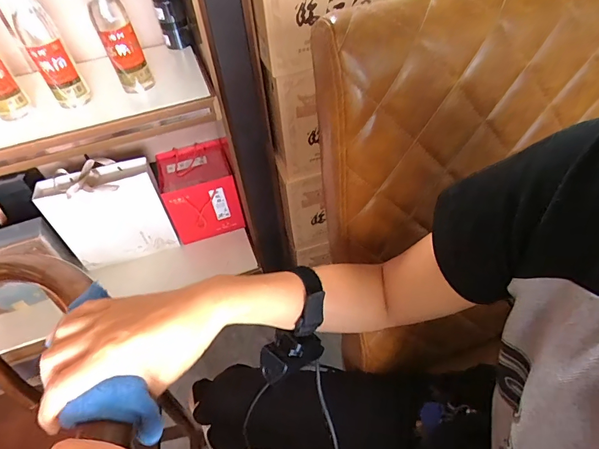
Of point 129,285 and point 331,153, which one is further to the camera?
point 129,285

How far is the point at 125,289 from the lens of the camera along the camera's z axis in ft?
3.87

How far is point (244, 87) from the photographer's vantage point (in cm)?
85.0

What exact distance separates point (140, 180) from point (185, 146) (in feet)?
0.86

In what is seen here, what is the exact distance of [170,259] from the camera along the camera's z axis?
3.945 ft

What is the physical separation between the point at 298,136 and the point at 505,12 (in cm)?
53.4

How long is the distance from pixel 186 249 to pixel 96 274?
276 millimetres

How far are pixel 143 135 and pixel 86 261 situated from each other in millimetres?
531

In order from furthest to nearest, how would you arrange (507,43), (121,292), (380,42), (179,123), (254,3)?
(121,292) > (179,123) > (254,3) > (507,43) > (380,42)

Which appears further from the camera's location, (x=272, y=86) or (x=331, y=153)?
(x=272, y=86)

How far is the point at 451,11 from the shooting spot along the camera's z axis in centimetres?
34.6

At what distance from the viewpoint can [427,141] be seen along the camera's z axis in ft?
1.31

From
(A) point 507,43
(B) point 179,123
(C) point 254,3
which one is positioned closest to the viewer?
(A) point 507,43

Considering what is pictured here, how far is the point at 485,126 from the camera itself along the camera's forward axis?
41.2 centimetres

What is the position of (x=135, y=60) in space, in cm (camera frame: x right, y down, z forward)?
(-33.7, -33.7, 77.1)

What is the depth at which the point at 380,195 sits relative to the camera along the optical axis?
42.0cm

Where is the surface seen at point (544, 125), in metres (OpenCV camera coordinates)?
(0.292, -0.118, 0.447)

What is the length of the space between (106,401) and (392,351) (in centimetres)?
39.9

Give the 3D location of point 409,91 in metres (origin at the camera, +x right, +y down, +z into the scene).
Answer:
(0.107, -0.129, 0.364)

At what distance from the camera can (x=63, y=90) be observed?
75.5 centimetres

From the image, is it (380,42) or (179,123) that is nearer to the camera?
(380,42)

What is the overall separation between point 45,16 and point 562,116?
845 millimetres

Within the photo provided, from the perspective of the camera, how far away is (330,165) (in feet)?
1.43
